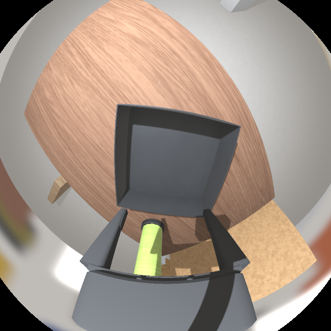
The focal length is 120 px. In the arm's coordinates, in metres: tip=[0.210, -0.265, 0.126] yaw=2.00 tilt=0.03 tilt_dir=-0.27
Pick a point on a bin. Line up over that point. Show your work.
Bin: at (170, 159)
Going straight down, the gripper lands at: (167, 157)
Error right in the picture ~ 0.009 m
Error up in the picture ~ -0.004 m
Picture right, in the arm's axes = (cos(yaw), sin(yaw)) = (cos(2.00), sin(2.00)) = (-0.416, 0.909)
Picture up, in the arm's axes = (-sin(yaw), cos(yaw)) = (-0.909, -0.416)
Move = error right * picture right + error up * picture up = 0.009 * (-0.416, 0.909) + (-0.004) * (-0.909, -0.416) = (0.000, 0.010) m
New position = tip + move = (0.210, -0.265) + (0.000, 0.010) = (0.210, -0.255) m
Distance to move = sqrt(0.000**2 + 0.010**2) = 0.010 m
Lined up already (within 0.02 m)? 0.010 < 0.02, so yes
